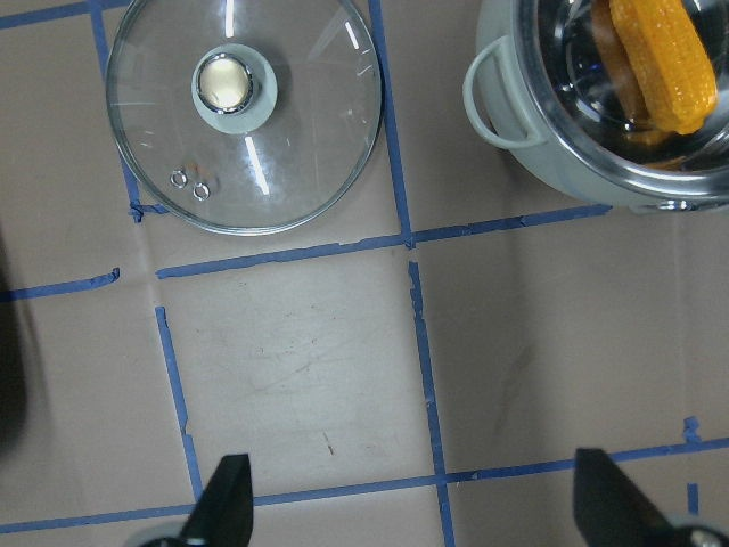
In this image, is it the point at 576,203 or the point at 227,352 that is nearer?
the point at 576,203

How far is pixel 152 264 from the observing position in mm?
489

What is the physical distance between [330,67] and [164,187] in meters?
0.183

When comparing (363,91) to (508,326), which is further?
(508,326)

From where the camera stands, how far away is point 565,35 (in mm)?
402

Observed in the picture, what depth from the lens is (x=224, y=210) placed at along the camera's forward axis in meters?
0.478

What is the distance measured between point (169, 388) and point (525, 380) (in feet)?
1.118

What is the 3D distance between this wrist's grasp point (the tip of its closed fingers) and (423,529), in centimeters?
41.6

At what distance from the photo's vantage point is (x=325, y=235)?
47.9 centimetres

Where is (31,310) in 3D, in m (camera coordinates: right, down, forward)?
(-0.322, 0.036, 0.500)

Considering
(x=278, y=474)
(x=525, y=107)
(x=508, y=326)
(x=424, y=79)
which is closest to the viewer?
(x=525, y=107)

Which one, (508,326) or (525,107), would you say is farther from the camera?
(508,326)

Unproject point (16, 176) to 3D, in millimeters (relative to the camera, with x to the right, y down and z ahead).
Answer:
(-322, -88, 479)

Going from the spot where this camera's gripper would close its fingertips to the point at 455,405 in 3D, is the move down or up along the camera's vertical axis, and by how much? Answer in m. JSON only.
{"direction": "down", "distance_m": 0.068}

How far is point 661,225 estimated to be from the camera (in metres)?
0.468

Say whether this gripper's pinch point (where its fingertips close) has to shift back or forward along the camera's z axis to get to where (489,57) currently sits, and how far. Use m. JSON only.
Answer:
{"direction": "forward", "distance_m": 0.181}

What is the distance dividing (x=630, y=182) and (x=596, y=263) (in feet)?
0.502

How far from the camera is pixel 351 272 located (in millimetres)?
484

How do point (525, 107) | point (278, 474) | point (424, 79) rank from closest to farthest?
point (525, 107), point (424, 79), point (278, 474)

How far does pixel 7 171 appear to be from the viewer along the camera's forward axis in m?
0.479

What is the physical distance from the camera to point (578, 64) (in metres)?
0.408

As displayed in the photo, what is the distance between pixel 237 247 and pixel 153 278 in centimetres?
8.6

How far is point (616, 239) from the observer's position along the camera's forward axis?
18.55 inches

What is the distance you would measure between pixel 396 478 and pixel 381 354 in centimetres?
12.6

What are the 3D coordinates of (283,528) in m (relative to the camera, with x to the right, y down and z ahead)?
(-0.087, 0.257, 0.529)

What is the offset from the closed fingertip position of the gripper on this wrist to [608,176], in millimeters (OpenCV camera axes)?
(141, -120, 176)

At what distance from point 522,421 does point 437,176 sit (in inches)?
9.65
